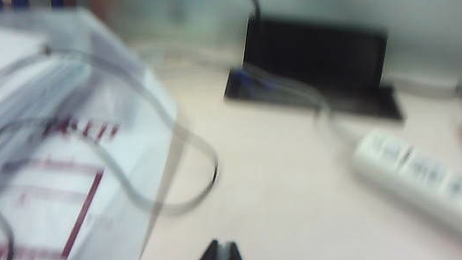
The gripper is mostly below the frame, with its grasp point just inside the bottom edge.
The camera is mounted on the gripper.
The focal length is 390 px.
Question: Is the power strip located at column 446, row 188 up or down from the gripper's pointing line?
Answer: down

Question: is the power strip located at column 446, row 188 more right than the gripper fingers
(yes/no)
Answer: yes

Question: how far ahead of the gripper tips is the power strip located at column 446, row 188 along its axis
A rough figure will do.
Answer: 24 cm

